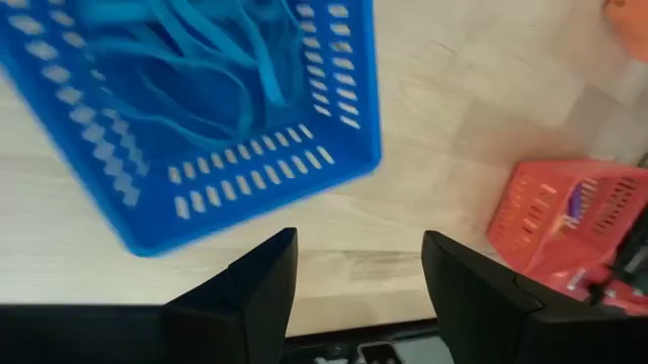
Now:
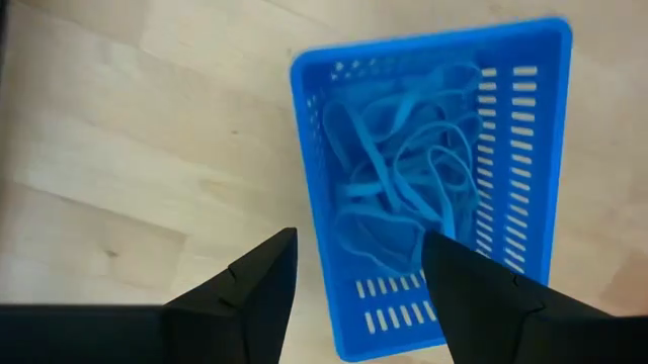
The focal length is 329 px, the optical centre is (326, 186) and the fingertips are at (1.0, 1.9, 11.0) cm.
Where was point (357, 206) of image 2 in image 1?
[126, 44]
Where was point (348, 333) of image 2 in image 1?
[141, 225]
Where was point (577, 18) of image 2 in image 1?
out of view
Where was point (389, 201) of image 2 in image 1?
[171, 36]
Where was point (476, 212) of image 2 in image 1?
[305, 55]
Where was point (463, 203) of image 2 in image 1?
[285, 43]
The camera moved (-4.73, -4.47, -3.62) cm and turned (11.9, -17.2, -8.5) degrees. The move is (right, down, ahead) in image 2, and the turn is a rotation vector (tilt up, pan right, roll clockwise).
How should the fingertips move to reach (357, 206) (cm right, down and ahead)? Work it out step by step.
Match in image 1: (126, 44)
Lens distortion: small
With the camera's turn undone = (126, 44) rotated by (-11.9, 17.2, 8.5) degrees = (265, 114)
Shift in x = 265 - 357 = -92 px
Pixels from centre = 265 - 326 = -61 px
Depth = (focal length × move right - pixels from centre × move ahead) / shift = (329 × (-4.73) - (-61) × (-3.62)) / (-92) = (-1556.17 - 220.82) / (-92) = -1776.99 / (-92) = 19.3 cm
Right of the camera = (x - centre x) × depth / focal length = (357 - 326) × 19.3 / 329 = 1.8 cm
Down from the camera = (y - centre y) × depth / focal length = (206 - 186) × 19.3 / 329 = 1.2 cm
From the fingertips = (right, down, depth) - fingertips = (1.8, 1.2, 19.3) - (1.0, 1.9, 11.0) = (0.8, -0.7, 8.3) cm
Between the fingers? no
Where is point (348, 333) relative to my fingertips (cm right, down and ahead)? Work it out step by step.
Match in image 1: (141, 225)
Lens distortion: small
With the camera's turn undone = (141, 225) rotated by (-11.9, 17.2, 8.5) degrees = (243, 269)
Shift in x = 243 - 348 = -105 px
Pixels from centre = 243 - 326 = -83 px
Depth = (focal length × move right - pixels from centre × move ahead) / shift = (329 × (-4.73) - (-83) × (-3.62)) / (-105) = (-1556.17 - 300.46) / (-105) = -1856.63 / (-105) = 17.7 cm
Right of the camera = (x - centre x) × depth / focal length = (348 - 326) × 17.7 / 329 = 1.2 cm
Down from the camera = (y - centre y) × depth / focal length = (333 - 186) × 17.7 / 329 = 7.9 cm
From the fingertips = (right, down, depth) - fingertips = (1.2, 7.9, 17.7) - (1.0, 1.9, 11.0) = (0.2, 6.0, 6.7) cm
Between the fingers? no
